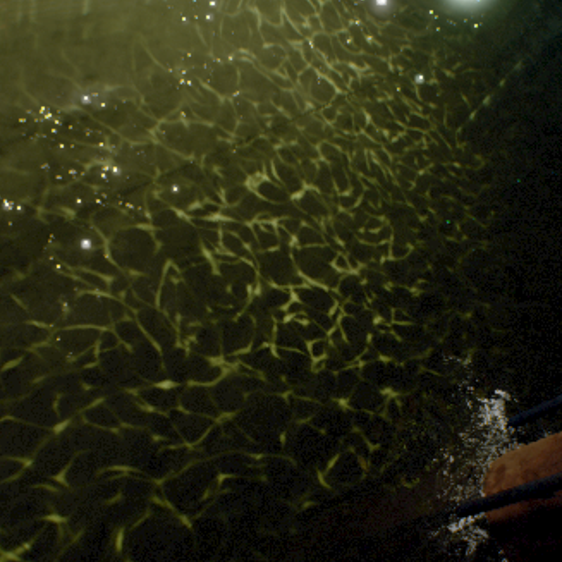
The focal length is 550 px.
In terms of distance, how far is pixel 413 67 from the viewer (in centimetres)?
1590

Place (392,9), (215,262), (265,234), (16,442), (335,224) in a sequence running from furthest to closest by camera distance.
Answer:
1. (392,9)
2. (335,224)
3. (265,234)
4. (215,262)
5. (16,442)

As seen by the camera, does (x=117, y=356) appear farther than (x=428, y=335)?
No

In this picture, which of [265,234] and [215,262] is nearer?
[215,262]

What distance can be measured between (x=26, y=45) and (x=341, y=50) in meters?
7.61

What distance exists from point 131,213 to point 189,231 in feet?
3.06

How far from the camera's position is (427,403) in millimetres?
9331

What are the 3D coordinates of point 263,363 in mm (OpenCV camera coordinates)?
(-262, 1334, 8520)

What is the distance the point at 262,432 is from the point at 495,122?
12137 mm

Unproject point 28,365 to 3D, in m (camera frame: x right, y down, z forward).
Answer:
(-3.25, 1.13, 7.11)

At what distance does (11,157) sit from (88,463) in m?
4.44

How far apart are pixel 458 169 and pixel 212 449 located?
10402mm

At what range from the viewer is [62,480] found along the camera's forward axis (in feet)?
21.2

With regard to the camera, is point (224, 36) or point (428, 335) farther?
point (224, 36)

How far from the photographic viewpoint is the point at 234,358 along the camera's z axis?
27.6ft

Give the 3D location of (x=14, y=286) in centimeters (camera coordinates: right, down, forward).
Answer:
(-351, 14, 751)

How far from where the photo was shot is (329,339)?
31.5ft

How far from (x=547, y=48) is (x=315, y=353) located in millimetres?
9280

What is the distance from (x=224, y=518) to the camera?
6848 millimetres

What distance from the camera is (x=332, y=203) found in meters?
11.7

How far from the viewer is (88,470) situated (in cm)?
666

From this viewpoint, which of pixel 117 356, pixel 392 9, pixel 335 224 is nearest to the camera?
pixel 117 356

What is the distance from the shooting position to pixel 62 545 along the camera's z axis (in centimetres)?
600
